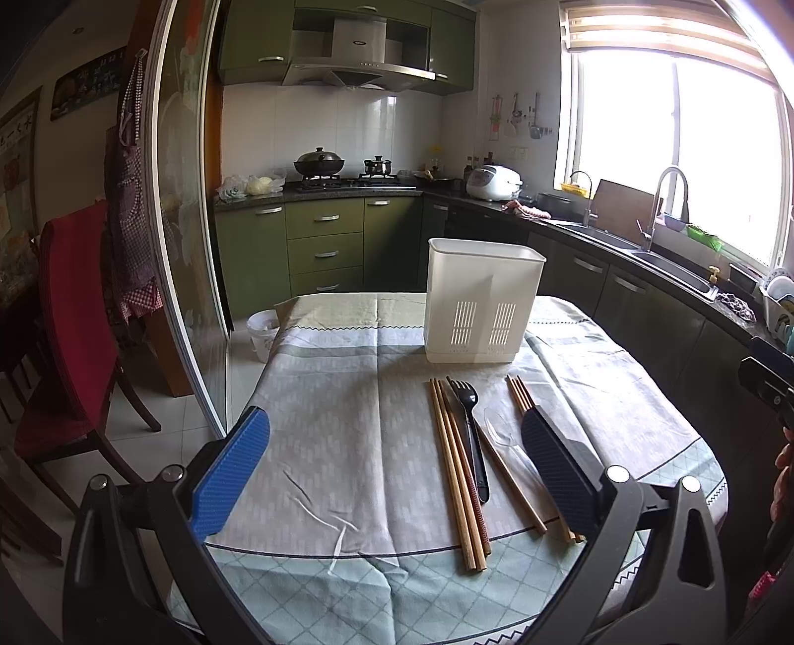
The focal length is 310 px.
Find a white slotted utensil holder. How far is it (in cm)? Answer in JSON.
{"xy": [481, 301], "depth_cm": 36.7}
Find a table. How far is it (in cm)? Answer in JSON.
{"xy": [348, 422], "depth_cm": 31.9}
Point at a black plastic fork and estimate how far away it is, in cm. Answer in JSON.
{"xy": [471, 437], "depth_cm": 30.1}
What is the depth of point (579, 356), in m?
0.440
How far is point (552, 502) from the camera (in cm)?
22.7
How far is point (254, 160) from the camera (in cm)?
173.2
